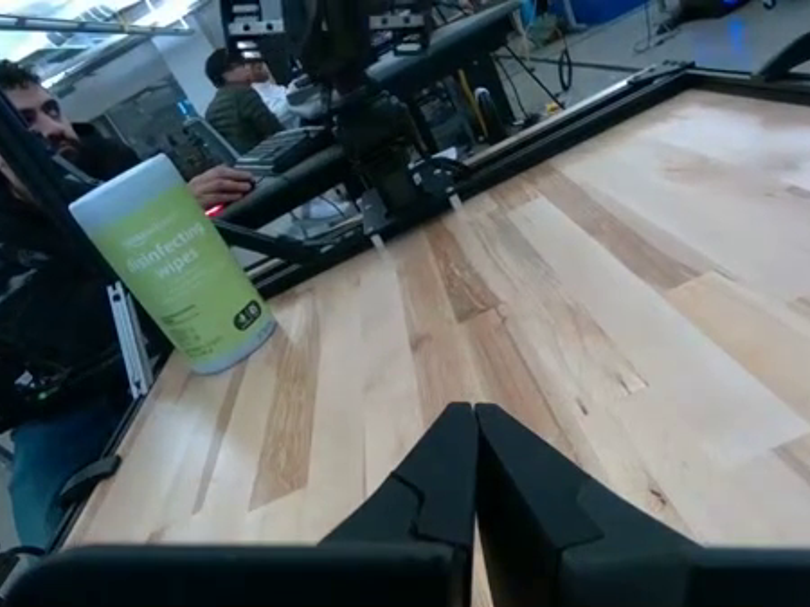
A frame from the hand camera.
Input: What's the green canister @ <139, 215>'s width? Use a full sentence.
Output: Side to side, the width of the green canister @ <139, 215> is about 0.103 metres.
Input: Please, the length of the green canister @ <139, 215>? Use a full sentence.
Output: The object referred to as the green canister @ <139, 215> is roughly 0.209 metres long.
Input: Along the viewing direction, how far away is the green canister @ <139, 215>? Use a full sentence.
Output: The estimated depth of the green canister @ <139, 215> from the camera is 0.548 metres.
